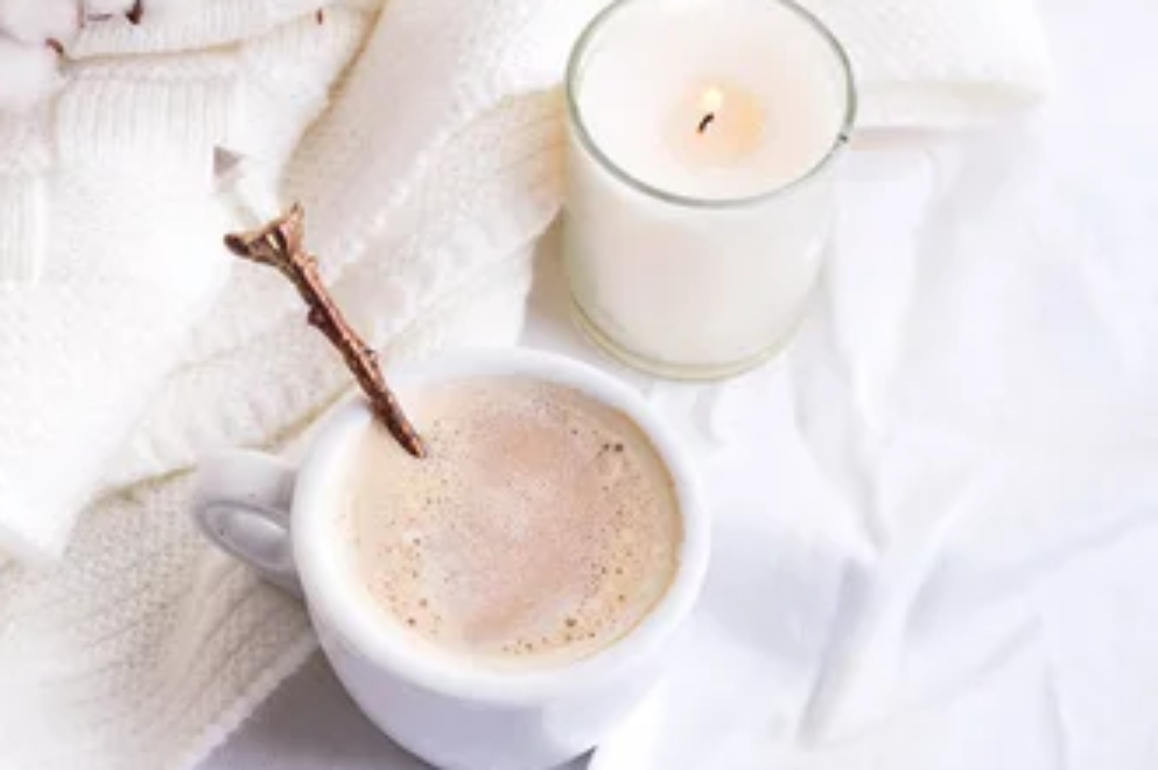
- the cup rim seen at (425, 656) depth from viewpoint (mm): 733
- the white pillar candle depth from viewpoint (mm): 827
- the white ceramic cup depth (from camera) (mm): 729
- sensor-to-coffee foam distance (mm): 756
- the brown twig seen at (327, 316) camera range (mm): 762
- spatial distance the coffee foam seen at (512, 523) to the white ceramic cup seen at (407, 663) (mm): 42
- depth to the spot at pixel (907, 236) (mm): 880
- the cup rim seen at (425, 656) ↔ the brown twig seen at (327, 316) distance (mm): 76
